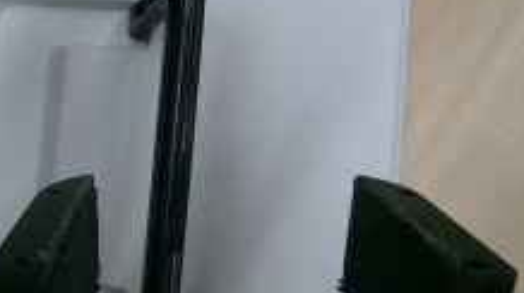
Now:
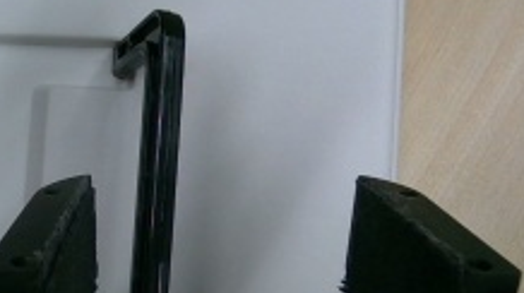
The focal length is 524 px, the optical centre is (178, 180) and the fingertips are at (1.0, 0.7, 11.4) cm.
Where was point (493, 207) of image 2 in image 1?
[494, 175]
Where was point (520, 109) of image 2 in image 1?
[520, 79]
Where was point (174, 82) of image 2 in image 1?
[194, 36]
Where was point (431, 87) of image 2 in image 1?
[435, 57]
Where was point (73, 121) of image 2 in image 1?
[90, 81]
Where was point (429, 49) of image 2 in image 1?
[434, 20]
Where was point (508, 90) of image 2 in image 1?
[509, 61]
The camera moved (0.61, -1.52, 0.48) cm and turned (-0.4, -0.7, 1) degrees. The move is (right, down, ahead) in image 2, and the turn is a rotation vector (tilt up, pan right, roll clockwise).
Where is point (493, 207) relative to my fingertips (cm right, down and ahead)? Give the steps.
In image 1: (494, 175)
Lens distortion: small
Corrected for the turn = (494, 175) rotated by (0.4, 0.7, -1) degrees = (503, 166)
Parallax in y = 166 - 207 = -41 px
Pixels from centre = 166 - 180 = -14 px
Depth = (focal length × move down - pixels from centre × move ahead) / parallax = (524 × (-1.52) - (-14) × 0.48) / (-41) = (-796.48 - (-6.72)) / (-41) = -789.76 / (-41) = 19.3 cm
Right of the camera ≈ 11.8 cm
Down from the camera ≈ 1.0 cm
From the fingertips = (right, down, depth) - fingertips = (11.8, 1.0, 19.3) - (1.0, 0.7, 11.4) = (10.8, 0.3, 7.9) cm
Is that point where the fingertips would close? no
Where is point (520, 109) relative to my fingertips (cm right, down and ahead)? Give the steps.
In image 1: (520, 79)
Lens distortion: small
Corrected for the turn = (520, 79) rotated by (0.4, 0.7, -1) degrees = (528, 68)
Parallax in y = 68 - 109 = -41 px
Pixels from centre = 68 - 180 = -112 px
Depth = (focal length × move down - pixels from centre × move ahead) / parallax = (524 × (-1.52) - (-112) × 0.48) / (-41) = (-796.48 - (-53.76)) / (-41) = -742.72 / (-41) = 18.1 cm
Right of the camera ≈ 12.0 cm
Down from the camera ≈ -2.5 cm
From the fingertips = (right, down, depth) - fingertips = (12.0, -2.5, 18.1) - (1.0, 0.7, 11.4) = (11.0, -3.2, 6.7) cm
Is that point where the fingertips would close? no
